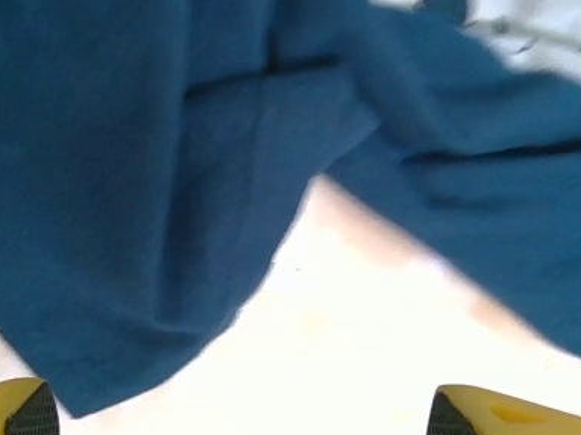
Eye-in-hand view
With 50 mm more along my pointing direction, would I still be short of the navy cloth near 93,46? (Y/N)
Y
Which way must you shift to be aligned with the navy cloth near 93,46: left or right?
Left
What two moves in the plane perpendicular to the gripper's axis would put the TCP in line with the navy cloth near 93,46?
Left 38 mm; up 39 mm
